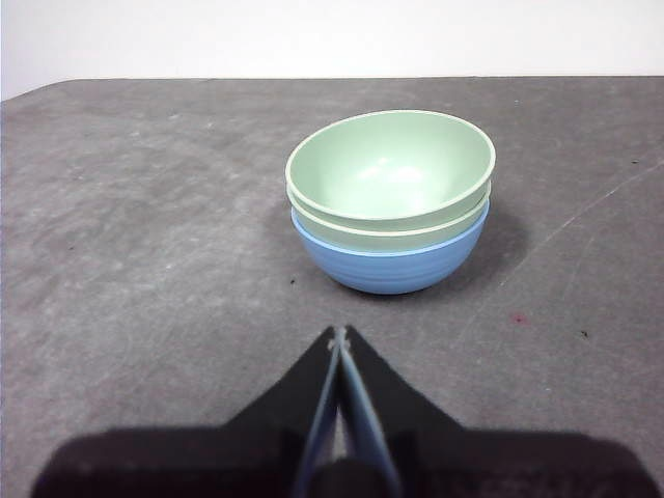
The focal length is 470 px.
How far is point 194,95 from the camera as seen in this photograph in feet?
2.56

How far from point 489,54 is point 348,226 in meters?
0.51

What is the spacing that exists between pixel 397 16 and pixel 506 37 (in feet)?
0.50

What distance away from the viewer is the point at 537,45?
2.085 feet

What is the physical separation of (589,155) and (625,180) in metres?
0.05

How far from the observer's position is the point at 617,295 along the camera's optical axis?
305 mm

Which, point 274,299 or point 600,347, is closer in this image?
point 600,347

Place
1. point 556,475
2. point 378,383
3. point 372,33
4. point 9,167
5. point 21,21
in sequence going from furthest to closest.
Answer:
point 21,21 → point 372,33 → point 9,167 → point 378,383 → point 556,475

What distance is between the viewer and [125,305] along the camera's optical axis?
1.134 feet

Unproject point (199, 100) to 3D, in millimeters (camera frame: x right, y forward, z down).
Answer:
(-228, 761, -239)

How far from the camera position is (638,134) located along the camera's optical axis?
1.601 ft

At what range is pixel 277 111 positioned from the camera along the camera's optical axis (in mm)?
677

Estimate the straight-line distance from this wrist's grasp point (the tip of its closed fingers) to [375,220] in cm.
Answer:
13.3

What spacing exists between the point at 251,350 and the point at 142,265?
5.81 inches

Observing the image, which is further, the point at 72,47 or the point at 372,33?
the point at 72,47

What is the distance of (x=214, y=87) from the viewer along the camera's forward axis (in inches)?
32.03

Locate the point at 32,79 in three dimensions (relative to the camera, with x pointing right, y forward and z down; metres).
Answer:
(-0.601, 0.915, -0.329)

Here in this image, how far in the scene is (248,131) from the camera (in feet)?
2.04

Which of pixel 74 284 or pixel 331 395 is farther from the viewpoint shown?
pixel 74 284

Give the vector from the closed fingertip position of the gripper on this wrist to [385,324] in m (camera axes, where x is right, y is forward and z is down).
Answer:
(0.030, 0.171, 0.024)

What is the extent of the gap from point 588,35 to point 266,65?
1.559 feet

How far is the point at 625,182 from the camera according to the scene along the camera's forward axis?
415 mm

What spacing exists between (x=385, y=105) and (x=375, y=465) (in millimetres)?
614

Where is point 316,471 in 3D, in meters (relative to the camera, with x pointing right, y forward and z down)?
(-0.005, 0.091, 0.044)

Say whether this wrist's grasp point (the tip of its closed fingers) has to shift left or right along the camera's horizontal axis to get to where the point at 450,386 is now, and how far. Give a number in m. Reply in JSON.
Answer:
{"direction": "right", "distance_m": 0.061}

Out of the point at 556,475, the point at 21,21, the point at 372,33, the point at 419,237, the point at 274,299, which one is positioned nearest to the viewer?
the point at 556,475

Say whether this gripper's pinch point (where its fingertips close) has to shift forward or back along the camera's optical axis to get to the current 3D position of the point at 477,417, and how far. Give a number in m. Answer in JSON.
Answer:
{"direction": "forward", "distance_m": 0.109}
